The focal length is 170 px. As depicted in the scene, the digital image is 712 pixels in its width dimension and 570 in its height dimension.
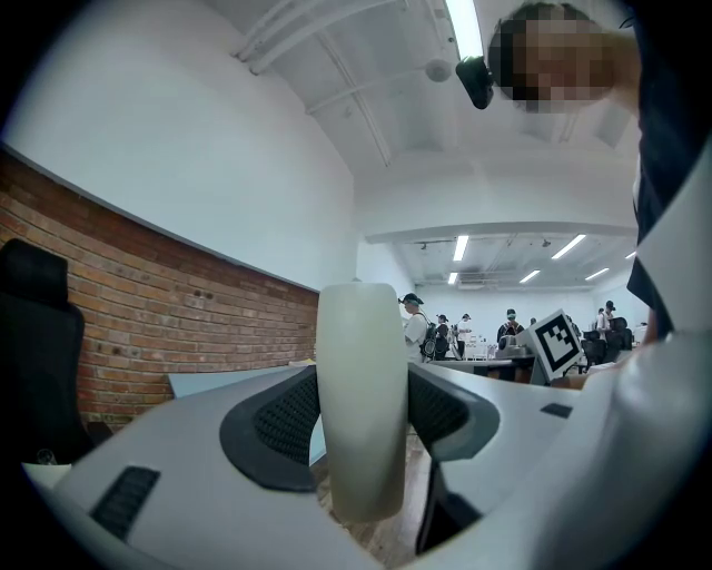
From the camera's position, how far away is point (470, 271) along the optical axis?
5.117 meters

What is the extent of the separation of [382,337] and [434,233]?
1826mm

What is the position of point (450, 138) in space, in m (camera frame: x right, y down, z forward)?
(1.098, -1.722, 1.476)

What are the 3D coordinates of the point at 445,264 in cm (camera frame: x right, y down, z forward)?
(263.9, -56.9, 469.1)

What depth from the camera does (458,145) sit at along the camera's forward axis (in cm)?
152.5

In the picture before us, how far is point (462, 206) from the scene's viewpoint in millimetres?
1423

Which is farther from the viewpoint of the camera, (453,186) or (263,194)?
(453,186)

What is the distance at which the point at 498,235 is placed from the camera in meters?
3.071

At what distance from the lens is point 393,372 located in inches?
3.01

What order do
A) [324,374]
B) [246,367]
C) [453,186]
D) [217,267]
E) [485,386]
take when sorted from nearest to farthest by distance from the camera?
[485,386]
[324,374]
[217,267]
[246,367]
[453,186]

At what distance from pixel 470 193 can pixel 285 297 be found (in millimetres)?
2014

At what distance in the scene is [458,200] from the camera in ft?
4.749

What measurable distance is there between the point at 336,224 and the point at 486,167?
1807mm

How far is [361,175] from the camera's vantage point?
2097 millimetres

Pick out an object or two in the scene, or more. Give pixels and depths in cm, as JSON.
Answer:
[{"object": "cream telephone handset", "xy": [357, 377], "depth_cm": 7.5}]

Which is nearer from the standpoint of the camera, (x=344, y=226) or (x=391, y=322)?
(x=391, y=322)

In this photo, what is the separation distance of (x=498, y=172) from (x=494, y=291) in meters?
5.165

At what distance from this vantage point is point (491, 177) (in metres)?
1.325
